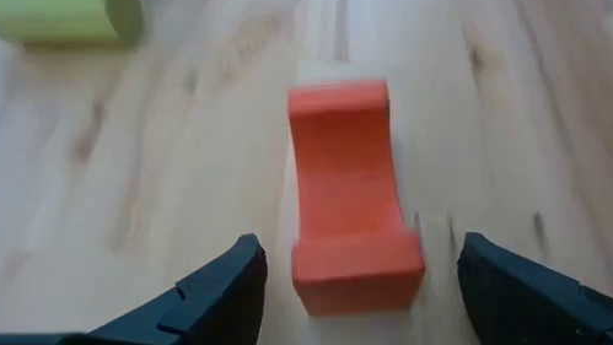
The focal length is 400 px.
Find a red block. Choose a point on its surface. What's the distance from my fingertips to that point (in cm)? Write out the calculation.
Where the fingertips would meet: at (361, 256), depth ≈ 11.0 cm
Red block: at (351, 194), depth ≈ 11.2 cm
Ahead = object depth - fingertip depth = 11.2 - 11.0 = 0.2 cm
Right of the fingertips ≈ -0.2 cm
Down from the fingertips ≈ -1.7 cm
Total distance = sqrt(ahead^2 + right^2 + down^2) = sqrt(0.2^2 + (-0.2)^2 + (-1.7)^2) = 1.7 cm
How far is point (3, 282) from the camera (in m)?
0.125
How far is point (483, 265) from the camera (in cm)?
9.0
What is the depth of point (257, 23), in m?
0.185
